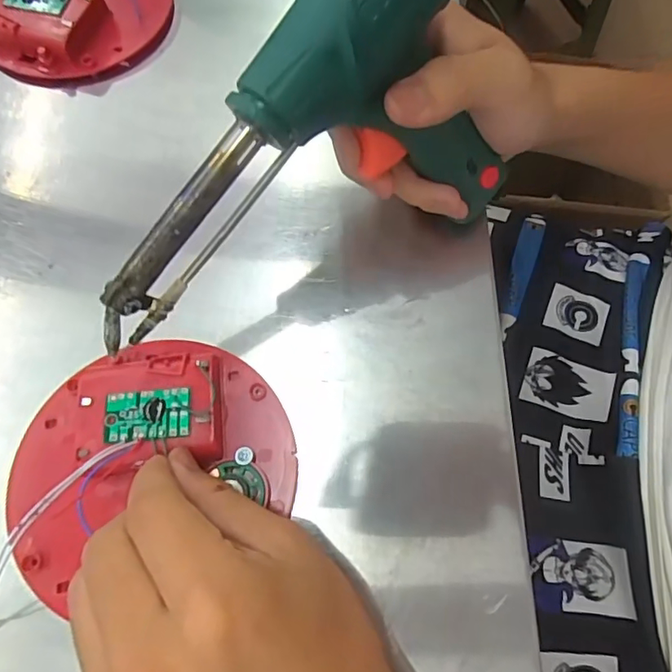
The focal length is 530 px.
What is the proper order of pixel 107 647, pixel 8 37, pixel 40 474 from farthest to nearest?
1. pixel 8 37
2. pixel 40 474
3. pixel 107 647

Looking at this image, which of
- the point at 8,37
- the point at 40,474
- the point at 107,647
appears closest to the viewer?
the point at 107,647

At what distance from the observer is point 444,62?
203 mm

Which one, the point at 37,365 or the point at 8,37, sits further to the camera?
the point at 8,37

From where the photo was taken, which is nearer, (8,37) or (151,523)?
(151,523)

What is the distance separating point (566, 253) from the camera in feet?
1.405

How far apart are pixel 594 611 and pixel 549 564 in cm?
3.5

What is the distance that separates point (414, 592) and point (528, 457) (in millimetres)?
146

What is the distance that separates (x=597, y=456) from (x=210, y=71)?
1.754 ft

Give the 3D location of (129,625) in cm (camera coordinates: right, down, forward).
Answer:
(-5.9, 8.3, 16.1)

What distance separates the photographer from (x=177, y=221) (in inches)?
7.62

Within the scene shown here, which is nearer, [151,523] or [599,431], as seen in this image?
[151,523]

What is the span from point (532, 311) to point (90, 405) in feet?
1.023

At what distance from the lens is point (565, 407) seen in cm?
38.1

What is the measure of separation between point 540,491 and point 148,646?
28.3 cm

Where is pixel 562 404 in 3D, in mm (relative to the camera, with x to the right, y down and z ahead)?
(168, 50, 382)

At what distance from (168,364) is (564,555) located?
27.6 centimetres

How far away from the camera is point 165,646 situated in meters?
0.154

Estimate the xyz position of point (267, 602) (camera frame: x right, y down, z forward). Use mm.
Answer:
(-19, 78, 162)

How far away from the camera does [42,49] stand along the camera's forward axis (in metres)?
0.316

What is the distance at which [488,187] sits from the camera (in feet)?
0.876

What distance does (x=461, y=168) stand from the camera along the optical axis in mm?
253

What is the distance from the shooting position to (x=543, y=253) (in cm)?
42.4
